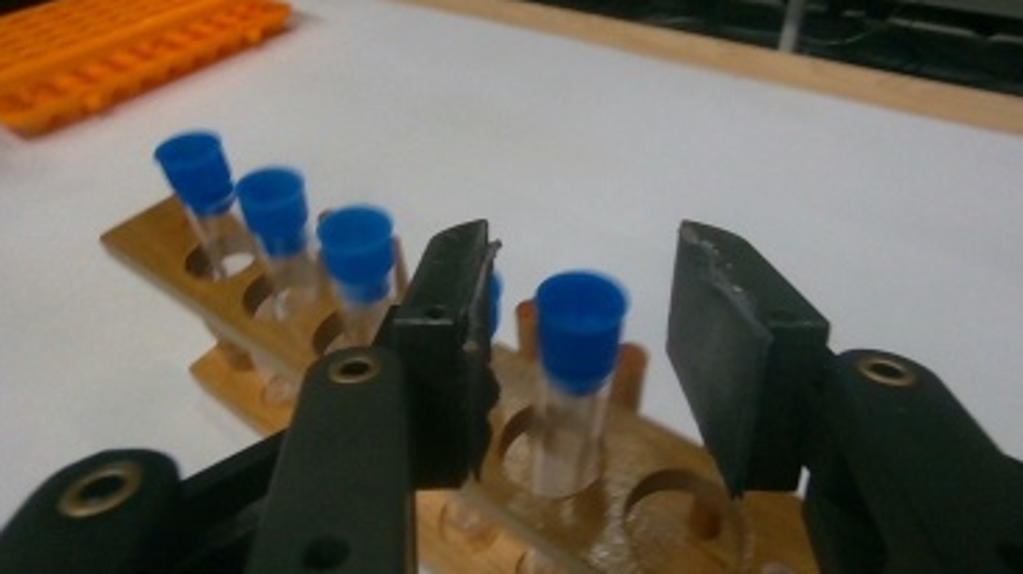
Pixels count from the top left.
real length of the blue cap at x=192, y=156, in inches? 0.9 inches
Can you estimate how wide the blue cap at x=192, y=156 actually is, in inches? 0.6 inches
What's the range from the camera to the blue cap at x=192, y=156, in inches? 6.0 inches
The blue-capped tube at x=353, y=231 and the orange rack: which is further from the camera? The orange rack
